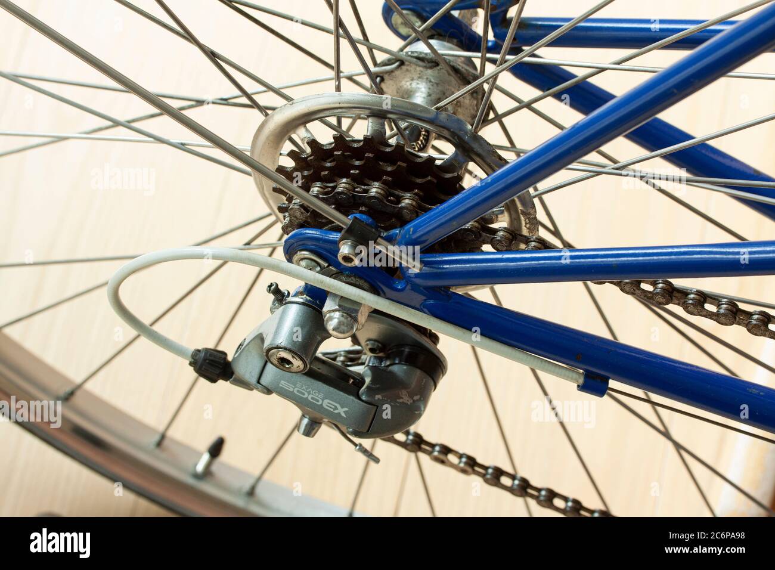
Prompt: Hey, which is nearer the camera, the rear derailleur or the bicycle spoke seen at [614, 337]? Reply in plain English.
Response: That's the rear derailleur.

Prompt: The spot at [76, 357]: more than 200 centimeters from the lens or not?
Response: no

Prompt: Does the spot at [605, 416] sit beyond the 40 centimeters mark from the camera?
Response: yes

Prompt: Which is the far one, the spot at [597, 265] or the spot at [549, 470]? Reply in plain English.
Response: It's the spot at [549, 470].

